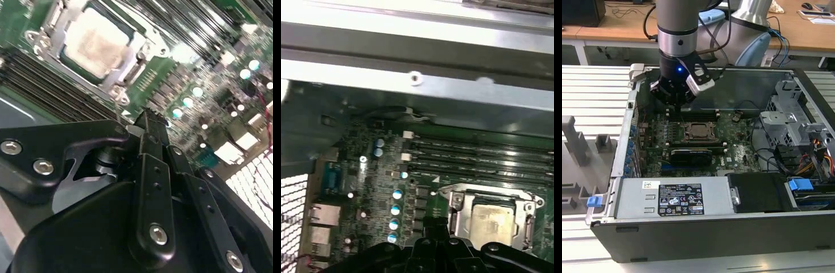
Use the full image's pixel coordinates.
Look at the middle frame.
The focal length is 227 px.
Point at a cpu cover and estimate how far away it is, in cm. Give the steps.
Position in the image: (457, 219)
Endpoints: (448, 213), (533, 223)
Apparent size = sqrt((533 - 448)**2 + (223 - 213)**2) = 86 px
Actual size ~ 8.2 cm
Depth = focal length * actual size / apparent size = 227 * 8.2 / 86 = 21.6 cm
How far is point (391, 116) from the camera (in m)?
0.21
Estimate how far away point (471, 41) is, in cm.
25.2
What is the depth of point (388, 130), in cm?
22.1
